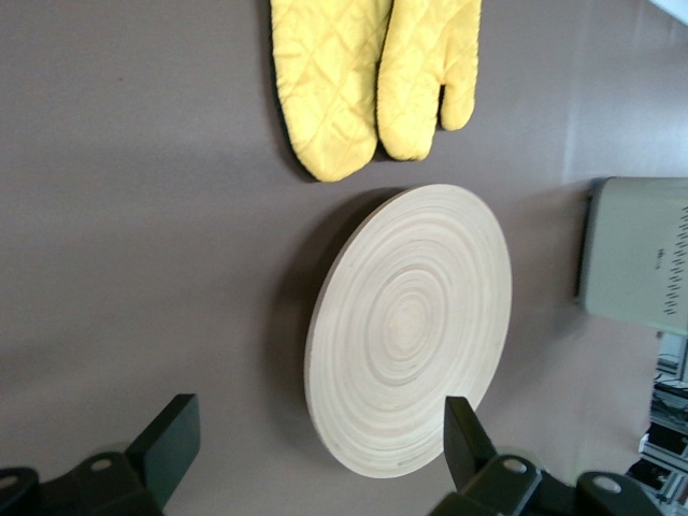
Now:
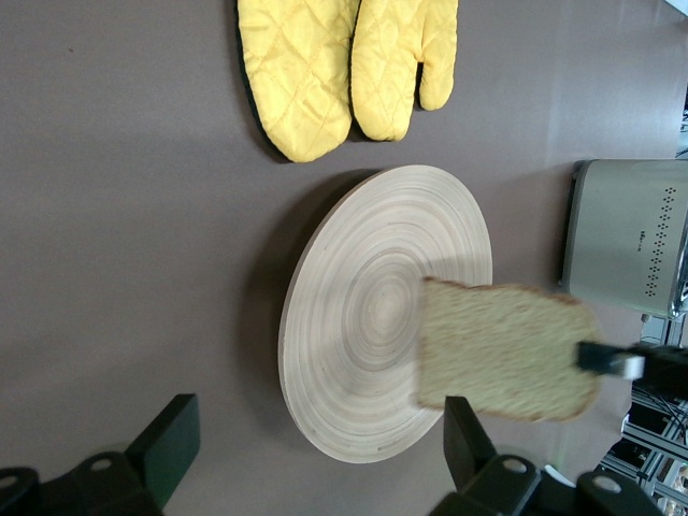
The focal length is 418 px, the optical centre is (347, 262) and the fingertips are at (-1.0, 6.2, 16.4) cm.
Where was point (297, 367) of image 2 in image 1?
[322, 380]
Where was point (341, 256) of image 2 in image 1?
[366, 272]
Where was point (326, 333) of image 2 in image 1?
[349, 348]
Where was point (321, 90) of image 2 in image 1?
[349, 113]
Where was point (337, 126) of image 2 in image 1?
[363, 147]
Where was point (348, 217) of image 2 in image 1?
[374, 234]
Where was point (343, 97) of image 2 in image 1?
[369, 119]
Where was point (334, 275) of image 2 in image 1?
[359, 291]
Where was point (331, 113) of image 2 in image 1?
[358, 134]
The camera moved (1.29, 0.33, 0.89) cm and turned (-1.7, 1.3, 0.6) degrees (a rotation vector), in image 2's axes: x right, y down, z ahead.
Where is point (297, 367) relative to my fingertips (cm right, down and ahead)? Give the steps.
Same point in image 1: (322, 380)
Lens distortion: small
Without the rotation = (322, 380) rotated by (1.7, -1.3, -0.6) degrees = (314, 367)
Disparity in x = 314 − 297 = 17 px
Pixels from centre = 314 − 347 = -33 px
Depth = (focal length × move right − pixels from centre × move ahead) ÷ disparity = (418 × 1.29 − (-33) × 0.89) ÷ 17 = (539.22 − (-29.37)) ÷ 17 = 568.59 ÷ 17 = 33.4 cm
Right of the camera = (x − centre x) × depth ÷ focal length = (297 − 347) × 33.4 ÷ 418 = -4.0 cm
Down from the camera = (y − centre y) × depth ÷ focal length = (367 − 262) × 33.4 ÷ 418 = 8.4 cm
From the fingertips = (right, down, depth) − fingertips = (-4.0, 8.4, 33.4) − (-1.0, 6.2, 16.4) = (-3.0, 2.2, 17.0) cm
Between the fingers? no
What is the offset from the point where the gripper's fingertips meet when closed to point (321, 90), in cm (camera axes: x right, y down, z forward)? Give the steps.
Same point in image 1: (349, 113)
Lens distortion: small
Without the rotation = (349, 113) rotated by (1.7, -1.3, -0.6) degrees = (338, 99)
Disparity in x = 338 − 321 = 17 px
Pixels from centre = 338 − 347 = -9 px
Depth = (focal length × move right − pixels from centre × move ahead) ÷ disparity = (418 × 1.29 − (-9) × 0.89) ÷ 17 = (539.22 − (-8.01)) ÷ 17 = 547.23 ÷ 17 = 32.2 cm
Right of the camera = (x − centre x) × depth ÷ focal length = (321 − 347) × 32.2 ÷ 418 = -2.0 cm
Down from the camera = (y − centre y) × depth ÷ focal length = (90 − 262) × 32.2 ÷ 418 = -13.2 cm
From the fingertips = (right, down, depth) − fingertips = (-2.0, -13.2, 32.2) − (-1.0, 6.2, 16.4) = (-1.0, -19.4, 15.8) cm
Between the fingers? no
